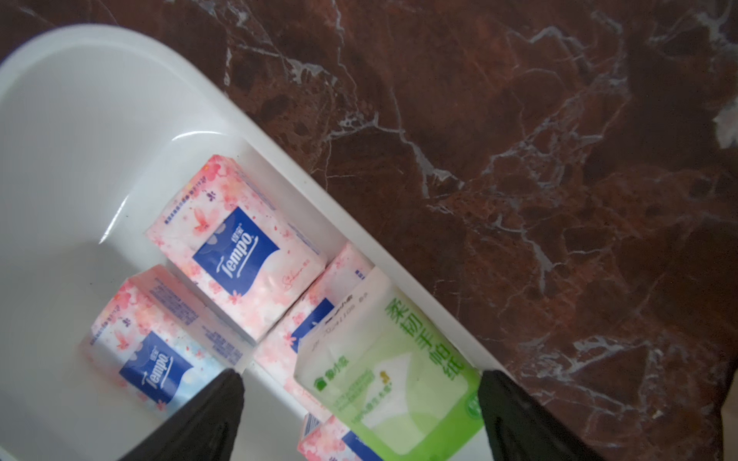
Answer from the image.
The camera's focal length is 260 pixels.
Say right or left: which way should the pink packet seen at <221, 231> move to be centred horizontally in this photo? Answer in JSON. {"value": "right"}
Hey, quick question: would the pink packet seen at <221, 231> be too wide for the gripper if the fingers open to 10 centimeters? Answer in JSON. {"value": false}
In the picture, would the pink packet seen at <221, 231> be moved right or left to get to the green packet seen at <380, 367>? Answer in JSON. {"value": "right"}
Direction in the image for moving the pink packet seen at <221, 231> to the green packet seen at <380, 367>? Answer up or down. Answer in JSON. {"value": "down"}
